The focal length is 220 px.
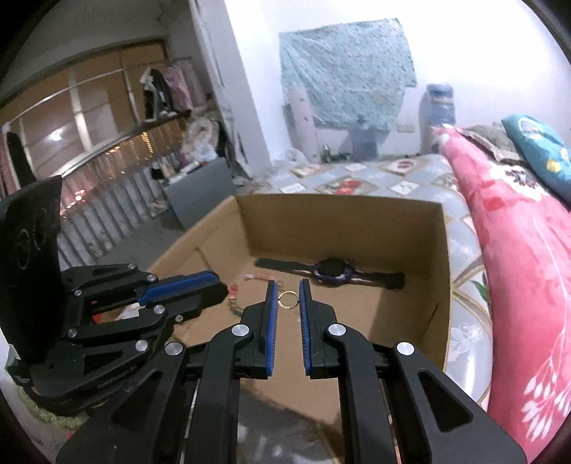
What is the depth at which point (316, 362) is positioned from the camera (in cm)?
6.5

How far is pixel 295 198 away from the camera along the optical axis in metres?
0.285

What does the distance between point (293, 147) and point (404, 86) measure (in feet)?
4.298

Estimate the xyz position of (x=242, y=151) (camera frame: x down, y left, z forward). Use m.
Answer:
(-0.810, 0.487, 1.995)

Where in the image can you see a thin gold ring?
(287, 299)

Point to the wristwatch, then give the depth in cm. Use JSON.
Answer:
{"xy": [332, 273], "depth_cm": 28.4}

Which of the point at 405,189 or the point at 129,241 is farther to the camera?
the point at 129,241

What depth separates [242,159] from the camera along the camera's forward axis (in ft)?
6.638

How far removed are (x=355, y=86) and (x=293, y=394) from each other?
2.225 meters

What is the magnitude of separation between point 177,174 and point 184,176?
0.120 metres

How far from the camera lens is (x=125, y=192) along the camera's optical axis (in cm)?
194.1

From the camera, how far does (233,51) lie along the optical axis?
4.398ft

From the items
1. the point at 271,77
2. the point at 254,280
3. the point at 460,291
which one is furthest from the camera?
the point at 271,77

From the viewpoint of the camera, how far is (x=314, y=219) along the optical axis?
0.289 meters

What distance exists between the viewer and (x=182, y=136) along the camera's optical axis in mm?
2429

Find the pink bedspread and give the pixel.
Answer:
[518, 267]

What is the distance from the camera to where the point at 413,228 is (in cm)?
22.1

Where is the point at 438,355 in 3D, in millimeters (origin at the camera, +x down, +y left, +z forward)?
(74, -90, 96)

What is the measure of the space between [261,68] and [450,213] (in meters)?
2.055

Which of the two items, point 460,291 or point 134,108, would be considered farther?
point 134,108
